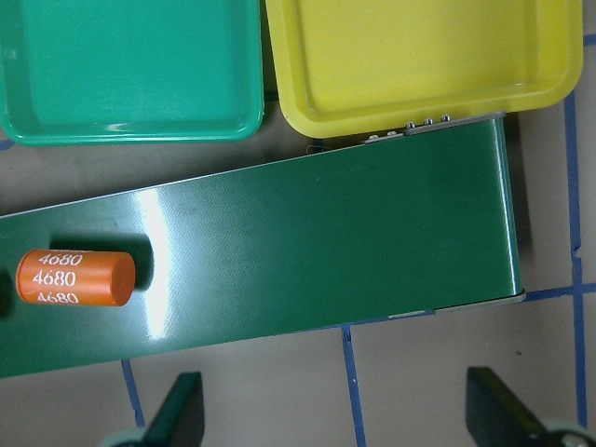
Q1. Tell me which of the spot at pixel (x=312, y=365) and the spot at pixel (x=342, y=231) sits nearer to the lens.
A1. spot at pixel (x=342, y=231)

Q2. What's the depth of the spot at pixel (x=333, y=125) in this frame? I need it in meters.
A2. 0.391

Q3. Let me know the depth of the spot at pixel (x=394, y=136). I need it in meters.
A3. 0.354

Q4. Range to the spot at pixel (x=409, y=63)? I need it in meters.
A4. 0.405

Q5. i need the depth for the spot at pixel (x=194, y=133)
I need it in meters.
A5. 0.403

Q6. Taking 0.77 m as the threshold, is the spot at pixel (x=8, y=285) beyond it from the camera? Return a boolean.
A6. False

